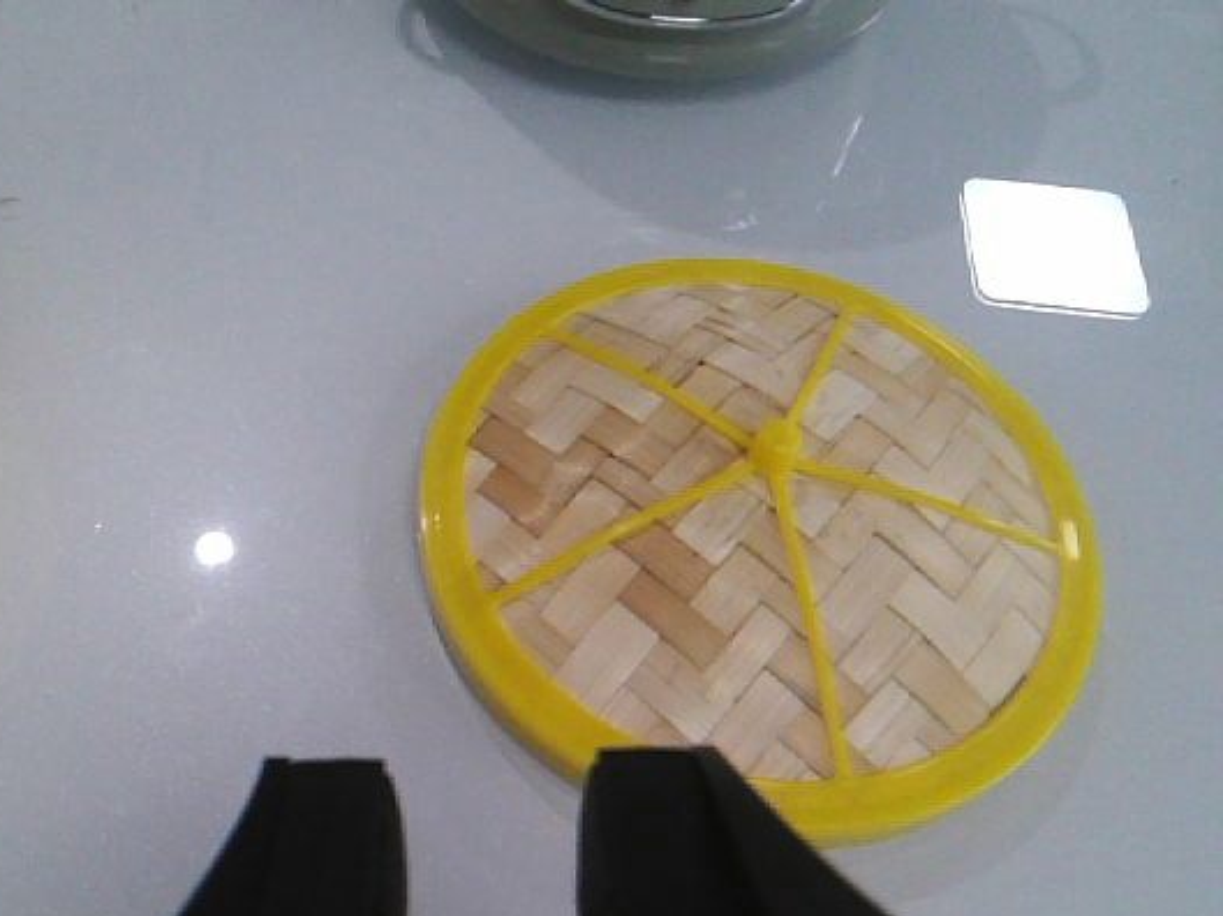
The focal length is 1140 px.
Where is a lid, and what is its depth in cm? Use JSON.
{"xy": [743, 514], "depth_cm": 35.0}
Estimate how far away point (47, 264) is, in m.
0.45
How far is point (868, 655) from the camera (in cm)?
33.5
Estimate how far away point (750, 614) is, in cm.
33.7
